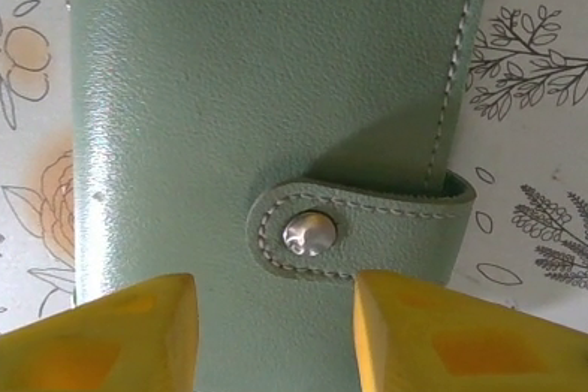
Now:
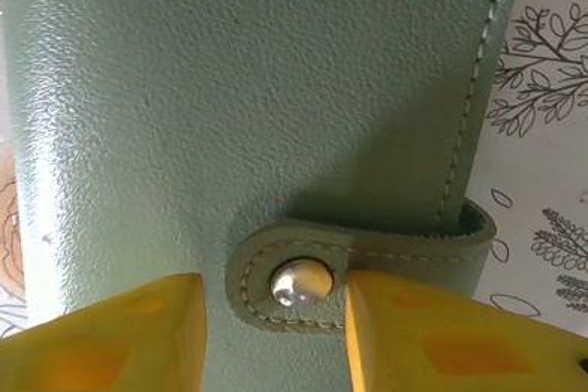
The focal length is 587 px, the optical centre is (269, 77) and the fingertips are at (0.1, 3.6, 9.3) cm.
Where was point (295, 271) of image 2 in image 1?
[305, 222]
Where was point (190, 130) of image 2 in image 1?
[221, 101]
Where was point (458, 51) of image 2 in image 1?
[439, 39]
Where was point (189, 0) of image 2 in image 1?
out of view
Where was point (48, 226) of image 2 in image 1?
[100, 184]
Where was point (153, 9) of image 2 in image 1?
[194, 1]
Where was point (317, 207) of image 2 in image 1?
[324, 167]
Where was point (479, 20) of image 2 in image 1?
[456, 13]
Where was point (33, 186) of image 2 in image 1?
[89, 150]
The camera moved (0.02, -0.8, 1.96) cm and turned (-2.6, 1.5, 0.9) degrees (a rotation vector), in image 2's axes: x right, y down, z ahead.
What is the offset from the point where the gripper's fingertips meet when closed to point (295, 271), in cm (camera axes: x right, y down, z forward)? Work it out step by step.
Same point in image 1: (305, 222)
Lens distortion: small
Without the rotation = (305, 222) rotated by (2.6, -1.5, -0.9) degrees = (291, 193)
Shift in y = 193 - 271 = -78 px
Pixels from centre = 193 - 77 = 116 px
Depth = (focal length * move down - pixels from centre * move ahead) / shift = (587 * (-0.8) - 116 * 1.96) / (-78) = (-469.6 - 227.36) / (-78) = -696.96 / (-78) = 8.9 cm
Right of the camera = (x - centre x) * depth / focal length = (295 - 269) * 8.9 / 587 = 0.4 cm
Down from the camera = (y - centre y) * depth / focal length = (271 - 77) * 8.9 / 587 = 2.9 cm
Offset = (right, down, depth) - fingertips = (0.4, 2.9, 8.9) - (0.1, 3.6, 9.3) = (0.3, -0.7, -0.4) cm
Between the fingers? yes
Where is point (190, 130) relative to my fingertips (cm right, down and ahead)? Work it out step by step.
Same point in image 1: (221, 101)
Lens distortion: small
Without the rotation = (221, 101) rotated by (2.6, -1.5, -0.9) degrees = (206, 75)
Shift in y = 75 - 130 = -55 px
Pixels from centre = 75 - 77 = -2 px
Depth = (focal length * move down - pixels from centre * move ahead) / shift = (587 * (-0.8) - (-2) * 1.96) / (-55) = (-469.6 - (-3.92)) / (-55) = -465.68 / (-55) = 8.5 cm
Right of the camera = (x - centre x) * depth / focal length = (190 - 269) * 8.5 / 587 = -1.1 cm
Down from the camera = (y - centre y) * depth / focal length = (130 - 77) * 8.5 / 587 = 0.8 cm
Offset = (right, down, depth) - fingertips = (-1.1, 0.8, 8.5) - (0.1, 3.6, 9.3) = (-1.2, -2.8, -0.8) cm
Between the fingers? no
